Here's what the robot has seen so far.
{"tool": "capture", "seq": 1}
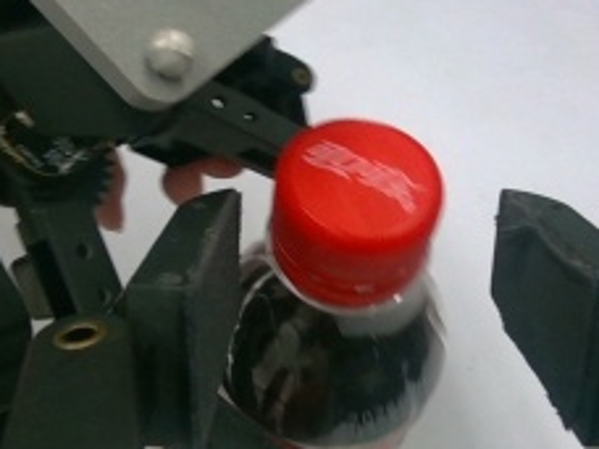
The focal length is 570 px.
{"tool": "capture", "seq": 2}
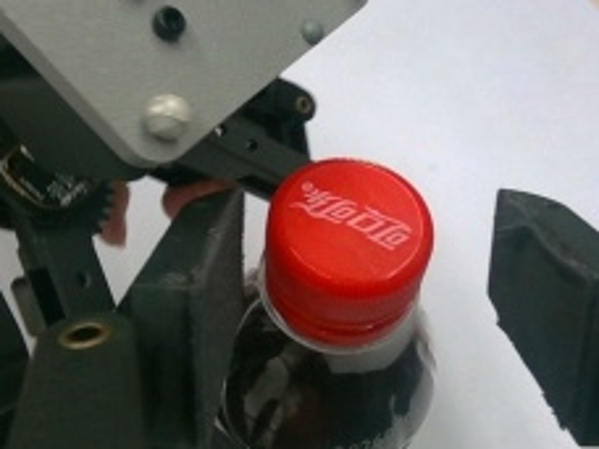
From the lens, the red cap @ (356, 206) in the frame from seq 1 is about 8.3 cm away.
